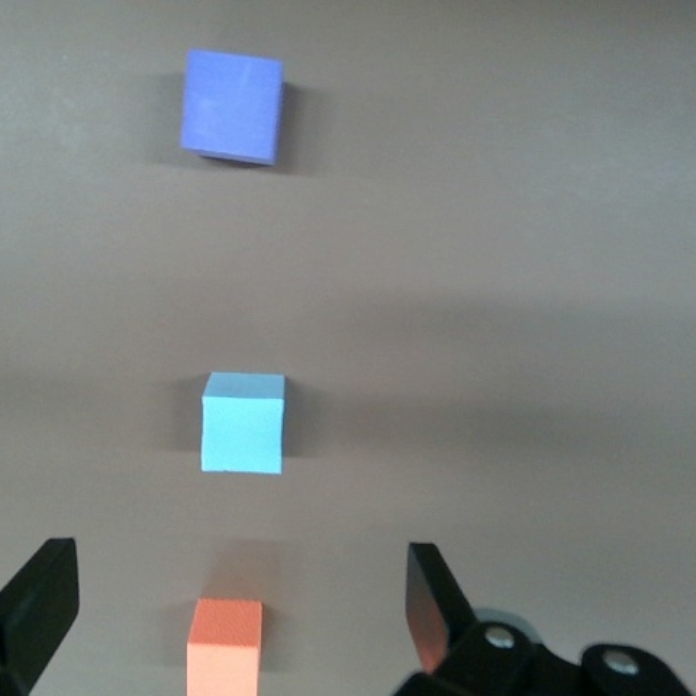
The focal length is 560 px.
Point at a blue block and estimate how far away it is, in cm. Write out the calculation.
Location: (231, 119)
Opposite edges: (225, 158), (237, 56)
Span in pixels = √((237 − 225)² + (158 − 56)²) = 103 px
Physical span ≈ 6.3 cm
Distance from the camera = focal length × physical span / span in pixels = 560 × 6.3 / 103 = 34.3 cm
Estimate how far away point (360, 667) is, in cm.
54.4
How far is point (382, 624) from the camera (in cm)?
53.1
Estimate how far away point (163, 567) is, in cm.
51.8
